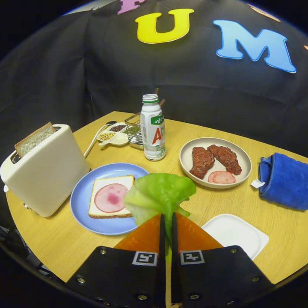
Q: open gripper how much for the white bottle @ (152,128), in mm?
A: 60 millimetres
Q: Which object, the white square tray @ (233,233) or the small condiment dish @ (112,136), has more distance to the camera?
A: the small condiment dish
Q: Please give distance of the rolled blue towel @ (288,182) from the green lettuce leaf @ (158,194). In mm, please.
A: 310 millimetres
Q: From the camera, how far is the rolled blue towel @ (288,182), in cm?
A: 24.0 centimetres
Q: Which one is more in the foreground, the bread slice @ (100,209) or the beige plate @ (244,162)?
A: the bread slice
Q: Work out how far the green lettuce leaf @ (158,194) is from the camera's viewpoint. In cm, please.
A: 15.5 centimetres
